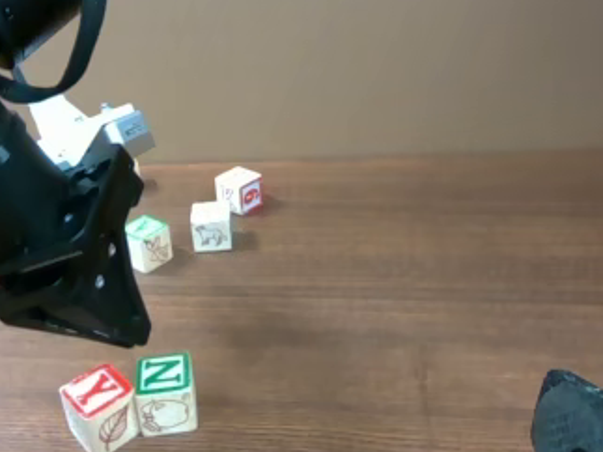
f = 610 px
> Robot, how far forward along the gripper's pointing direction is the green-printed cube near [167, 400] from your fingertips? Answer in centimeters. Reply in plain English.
The fingertips would draw even with the green-printed cube near [167, 400] after a forward move of 16.9 cm.
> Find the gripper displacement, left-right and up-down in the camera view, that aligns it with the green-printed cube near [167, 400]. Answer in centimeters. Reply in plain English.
Aiming the tool tip at the green-printed cube near [167, 400] without moving forward requires 4.1 cm to the left and 16.8 cm down.
